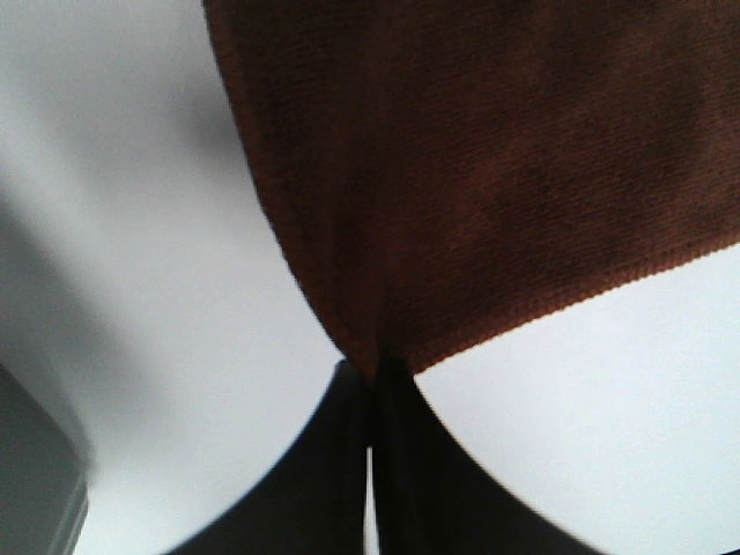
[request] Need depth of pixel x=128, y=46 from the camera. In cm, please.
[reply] 13.8cm
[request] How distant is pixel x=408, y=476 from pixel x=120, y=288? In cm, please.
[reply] 12.4cm
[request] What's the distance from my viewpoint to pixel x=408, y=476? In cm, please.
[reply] 7.6cm
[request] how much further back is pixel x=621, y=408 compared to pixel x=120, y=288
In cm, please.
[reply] 3.3cm
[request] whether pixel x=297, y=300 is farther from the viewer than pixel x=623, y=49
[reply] yes
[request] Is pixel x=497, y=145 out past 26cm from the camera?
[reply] no
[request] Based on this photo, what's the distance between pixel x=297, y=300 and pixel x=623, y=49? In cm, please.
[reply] 11.0cm
